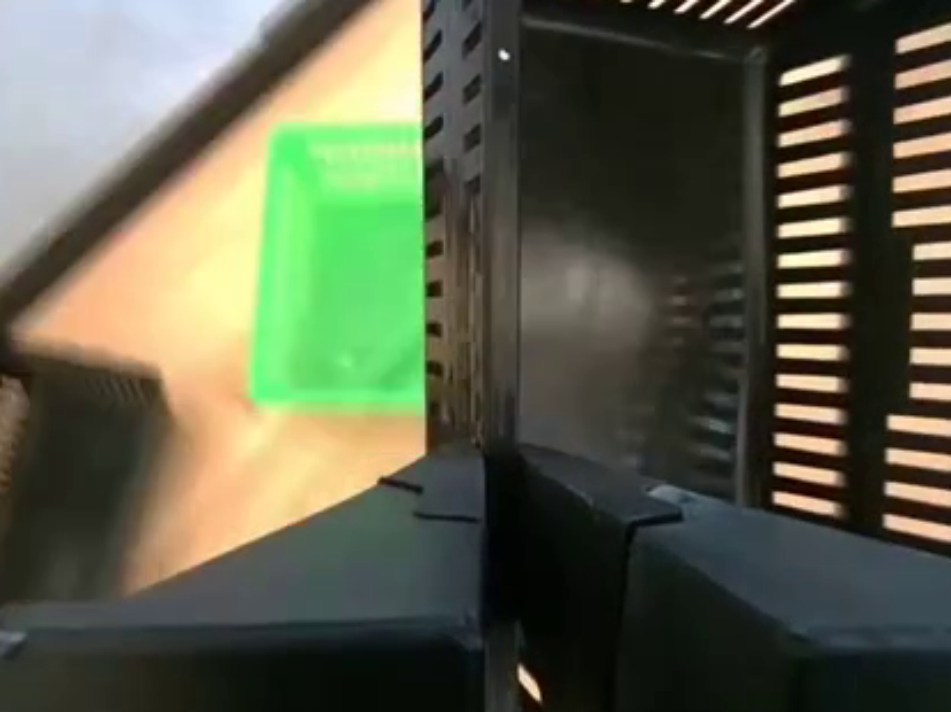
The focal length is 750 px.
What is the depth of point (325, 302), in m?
0.417
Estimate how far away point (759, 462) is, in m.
0.210
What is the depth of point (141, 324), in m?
0.424
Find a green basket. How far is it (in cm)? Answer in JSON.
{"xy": [336, 336], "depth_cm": 41.1}
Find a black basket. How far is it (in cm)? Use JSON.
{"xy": [14, 534], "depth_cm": 39.4}
